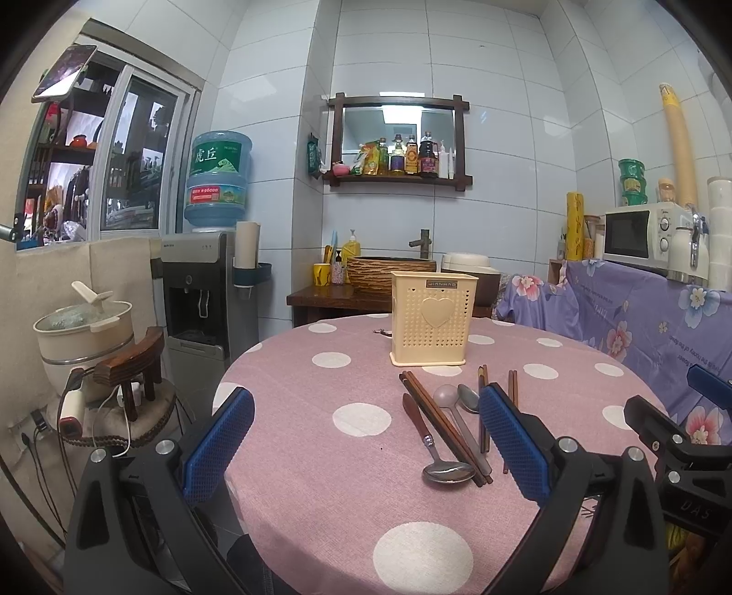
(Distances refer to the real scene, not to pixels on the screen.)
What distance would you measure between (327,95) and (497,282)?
51.92 inches

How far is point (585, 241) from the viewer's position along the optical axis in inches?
41.74

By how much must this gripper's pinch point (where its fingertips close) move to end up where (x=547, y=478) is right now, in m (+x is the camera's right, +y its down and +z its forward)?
(0.051, 0.013, -0.076)

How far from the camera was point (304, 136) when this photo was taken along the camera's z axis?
1.048 m

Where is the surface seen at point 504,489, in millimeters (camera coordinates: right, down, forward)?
(120, 159, 185)

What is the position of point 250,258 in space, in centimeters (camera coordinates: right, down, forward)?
(-40.2, -17.0, 90.7)

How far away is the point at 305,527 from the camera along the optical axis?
155 millimetres

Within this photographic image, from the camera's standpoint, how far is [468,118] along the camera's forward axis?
121.2 centimetres

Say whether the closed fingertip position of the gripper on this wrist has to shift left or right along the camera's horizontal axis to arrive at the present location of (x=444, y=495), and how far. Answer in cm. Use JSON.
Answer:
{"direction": "right", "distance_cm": 6.5}

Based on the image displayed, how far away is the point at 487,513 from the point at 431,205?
1.394m

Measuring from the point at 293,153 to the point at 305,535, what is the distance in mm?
1197

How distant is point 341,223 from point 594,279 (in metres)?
1.257

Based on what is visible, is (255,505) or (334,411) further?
(334,411)

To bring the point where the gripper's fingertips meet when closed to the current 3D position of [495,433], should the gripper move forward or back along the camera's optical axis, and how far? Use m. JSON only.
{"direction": "back", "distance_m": 0.040}

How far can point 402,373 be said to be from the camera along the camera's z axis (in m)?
0.420

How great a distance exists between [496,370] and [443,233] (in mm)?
1069

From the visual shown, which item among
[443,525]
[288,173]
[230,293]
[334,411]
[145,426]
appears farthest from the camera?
[288,173]

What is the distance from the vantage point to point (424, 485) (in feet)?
0.668

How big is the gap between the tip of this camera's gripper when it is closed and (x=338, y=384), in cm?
27.7

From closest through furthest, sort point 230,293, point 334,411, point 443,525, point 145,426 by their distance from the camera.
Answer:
1. point 443,525
2. point 334,411
3. point 145,426
4. point 230,293

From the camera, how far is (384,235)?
1.416 m

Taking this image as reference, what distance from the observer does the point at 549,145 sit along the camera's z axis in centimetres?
116.2

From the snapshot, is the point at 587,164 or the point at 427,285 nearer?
the point at 427,285

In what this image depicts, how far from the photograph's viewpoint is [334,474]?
0.715 feet

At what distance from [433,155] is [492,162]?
360mm

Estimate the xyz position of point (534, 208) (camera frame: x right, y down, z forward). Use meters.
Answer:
(0.917, -0.541, 1.270)

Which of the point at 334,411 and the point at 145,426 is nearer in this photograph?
the point at 334,411
